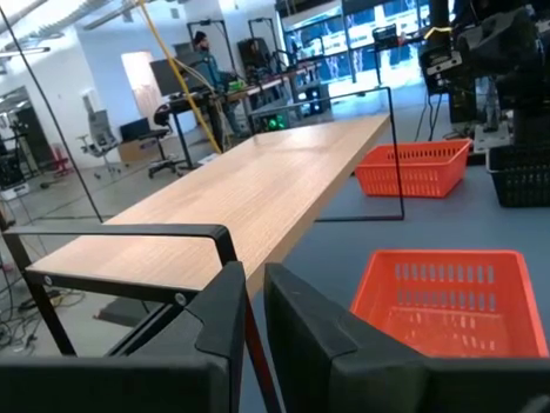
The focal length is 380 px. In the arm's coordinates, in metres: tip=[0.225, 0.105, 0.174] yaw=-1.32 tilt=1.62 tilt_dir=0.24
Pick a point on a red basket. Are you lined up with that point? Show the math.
Red basket: pixel (447, 299)
Where the gripper would land if it went straight down: below the image
Offset right in the image ≈ 0.155 m
Offset up in the image ≈ 0.206 m
Image right, in the arm's axes = (cos(yaw), sin(yaw)) = (cos(-1.32), sin(-1.32)) = (0.248, -0.969)
Image up, in the arm's axes = (-sin(yaw), cos(yaw)) = (0.969, 0.248)
Move = offset right · image right + offset up · image up = 0.155 · (0.248, -0.969) + 0.206 · (0.969, 0.248) = (0.238, -0.099) m
Target = tip + move = (0.225, 0.105) + (0.238, -0.099) = (0.463, 0.006) m
Distance to move = √(0.238² + (-0.099)²) = 0.258 m
Lined up (within 0.02 m)? 0.258 ≥ 0.02, so no
